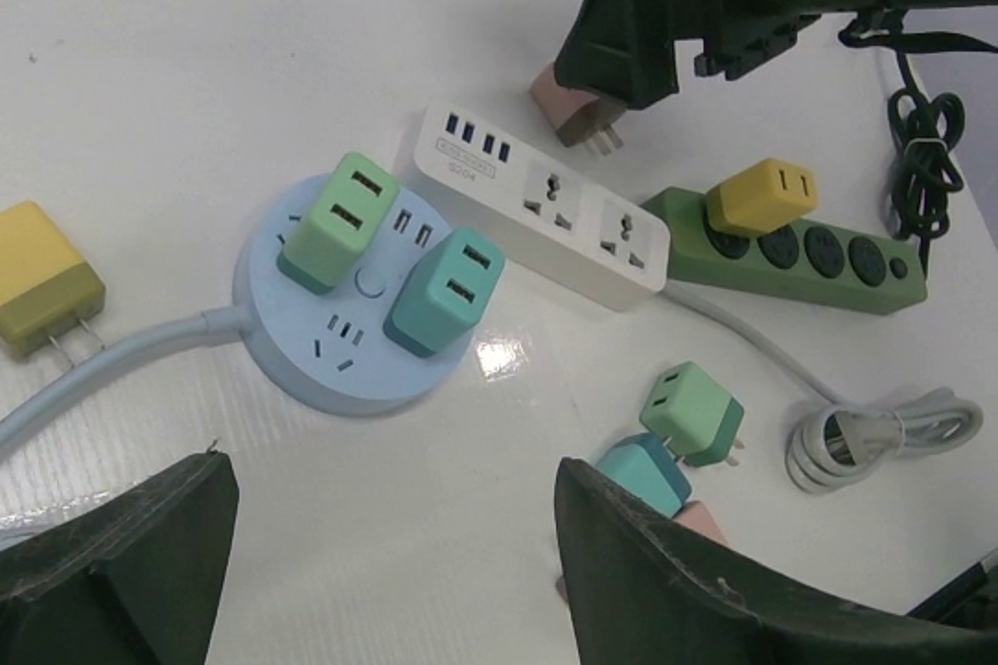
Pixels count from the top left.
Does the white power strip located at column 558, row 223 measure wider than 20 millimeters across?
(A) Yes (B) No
(A) Yes

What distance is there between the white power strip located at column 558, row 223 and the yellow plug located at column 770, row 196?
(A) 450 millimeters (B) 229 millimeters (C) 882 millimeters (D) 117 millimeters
(D) 117 millimeters

